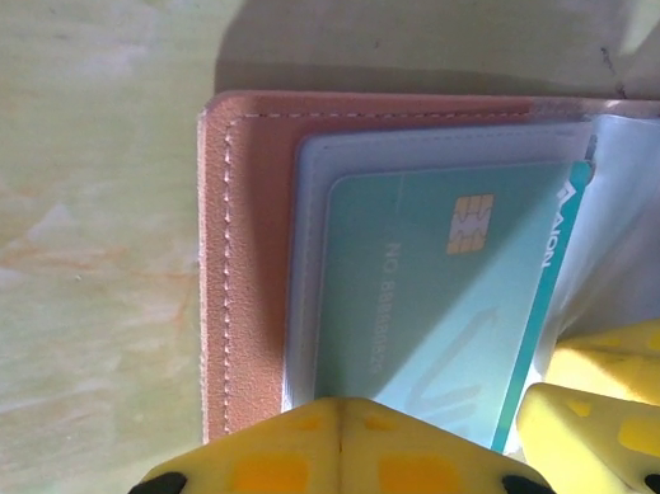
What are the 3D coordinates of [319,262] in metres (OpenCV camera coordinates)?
(-0.002, 0.002, 0.080)

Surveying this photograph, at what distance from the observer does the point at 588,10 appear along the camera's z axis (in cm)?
9.1

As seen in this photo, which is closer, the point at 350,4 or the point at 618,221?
the point at 350,4

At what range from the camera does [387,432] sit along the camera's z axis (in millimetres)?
77

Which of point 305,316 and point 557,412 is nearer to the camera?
point 305,316

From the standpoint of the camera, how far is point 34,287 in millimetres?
69

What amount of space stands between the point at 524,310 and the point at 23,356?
9.4 cm

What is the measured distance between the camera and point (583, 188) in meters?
0.10

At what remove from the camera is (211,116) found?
0.07m

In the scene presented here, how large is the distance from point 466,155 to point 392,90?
17 millimetres

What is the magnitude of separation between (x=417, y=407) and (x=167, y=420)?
0.166 ft

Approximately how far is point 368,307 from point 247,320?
0.069ft

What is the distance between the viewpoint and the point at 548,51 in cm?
9.2

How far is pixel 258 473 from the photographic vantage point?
69mm

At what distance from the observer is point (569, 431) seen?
105 millimetres

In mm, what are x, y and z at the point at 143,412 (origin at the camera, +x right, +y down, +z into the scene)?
(-32, 28, 87)

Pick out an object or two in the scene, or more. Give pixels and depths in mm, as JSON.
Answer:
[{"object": "teal card", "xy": [438, 277], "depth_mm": 91}, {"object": "card holder", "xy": [248, 263], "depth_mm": 78}, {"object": "green table", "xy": [57, 187], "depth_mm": 65}]

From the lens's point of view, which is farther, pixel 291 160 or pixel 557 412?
pixel 557 412
